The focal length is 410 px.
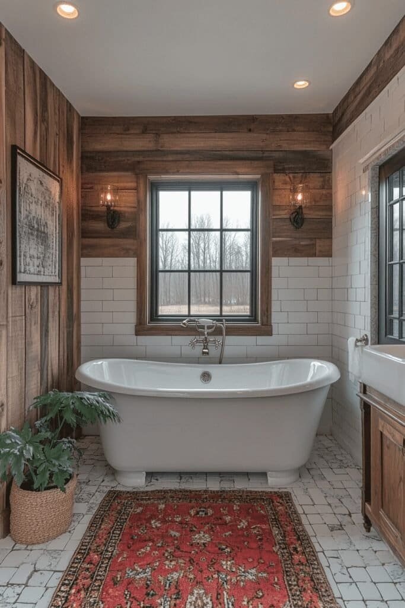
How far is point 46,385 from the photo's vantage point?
2850mm

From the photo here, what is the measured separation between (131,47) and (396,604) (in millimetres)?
3128

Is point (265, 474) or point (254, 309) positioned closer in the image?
point (265, 474)

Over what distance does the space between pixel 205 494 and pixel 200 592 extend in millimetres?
806

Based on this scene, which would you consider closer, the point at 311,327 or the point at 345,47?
the point at 345,47

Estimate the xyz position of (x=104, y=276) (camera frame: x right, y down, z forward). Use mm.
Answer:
(-855, -241, 3602)

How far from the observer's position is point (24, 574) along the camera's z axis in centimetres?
186

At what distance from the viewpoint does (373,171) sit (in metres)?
2.76

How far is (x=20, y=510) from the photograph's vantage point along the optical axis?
2.09m

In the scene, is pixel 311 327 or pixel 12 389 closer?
pixel 12 389

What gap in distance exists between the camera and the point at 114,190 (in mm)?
3549

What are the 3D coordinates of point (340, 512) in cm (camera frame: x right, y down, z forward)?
(78, 118, 234)

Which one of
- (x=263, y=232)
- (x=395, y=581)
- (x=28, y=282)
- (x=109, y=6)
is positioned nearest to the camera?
(x=395, y=581)

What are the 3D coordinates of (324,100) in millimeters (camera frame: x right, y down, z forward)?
(948, -1588, 3213)

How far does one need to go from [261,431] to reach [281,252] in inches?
63.3

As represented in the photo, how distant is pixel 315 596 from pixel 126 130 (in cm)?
345

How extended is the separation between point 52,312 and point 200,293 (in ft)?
4.34

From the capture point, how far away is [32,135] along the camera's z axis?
2.61 meters

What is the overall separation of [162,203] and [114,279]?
82cm

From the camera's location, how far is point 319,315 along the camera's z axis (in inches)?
141

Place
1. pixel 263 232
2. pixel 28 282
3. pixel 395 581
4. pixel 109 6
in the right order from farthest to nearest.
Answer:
pixel 263 232, pixel 28 282, pixel 109 6, pixel 395 581

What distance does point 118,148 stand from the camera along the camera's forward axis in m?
3.56

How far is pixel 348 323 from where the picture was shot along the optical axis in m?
3.19
